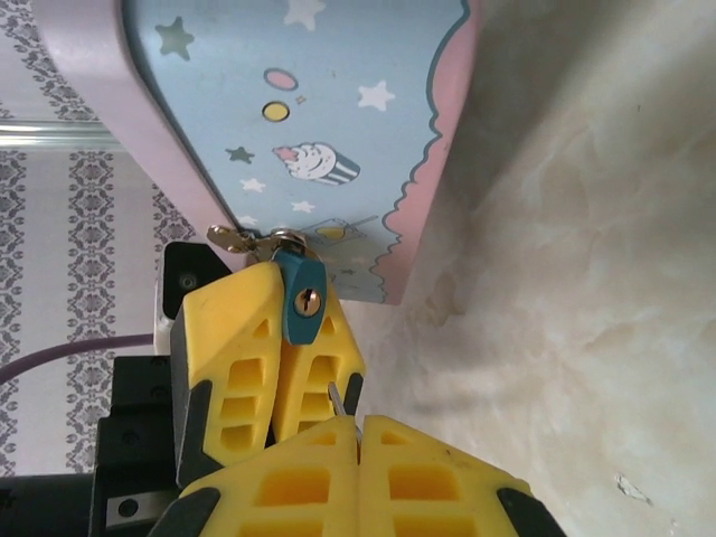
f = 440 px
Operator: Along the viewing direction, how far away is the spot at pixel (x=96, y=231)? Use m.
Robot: Approximately 0.755 metres.
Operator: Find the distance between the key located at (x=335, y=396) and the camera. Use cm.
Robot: Roughly 14.2 centimetres.
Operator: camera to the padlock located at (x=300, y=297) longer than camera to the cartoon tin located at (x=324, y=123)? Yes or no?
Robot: yes
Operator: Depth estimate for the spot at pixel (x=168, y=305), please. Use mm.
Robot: It's about 199 millimetres away.
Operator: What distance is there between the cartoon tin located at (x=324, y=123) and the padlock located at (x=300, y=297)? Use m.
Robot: approx 0.052 metres
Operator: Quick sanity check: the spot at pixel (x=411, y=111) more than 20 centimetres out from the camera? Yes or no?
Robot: no
